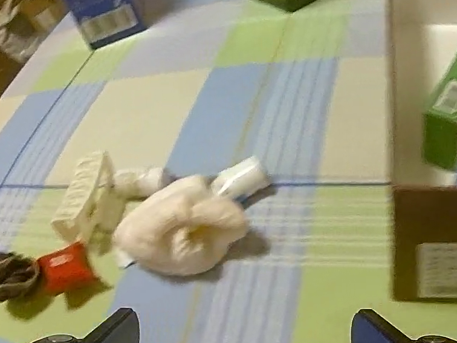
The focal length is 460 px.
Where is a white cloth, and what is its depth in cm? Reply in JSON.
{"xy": [181, 230], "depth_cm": 31.2}
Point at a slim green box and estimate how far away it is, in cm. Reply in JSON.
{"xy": [450, 111], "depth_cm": 30.2}
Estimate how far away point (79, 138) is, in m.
0.50
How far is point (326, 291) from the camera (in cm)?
30.8
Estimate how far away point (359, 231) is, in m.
0.33
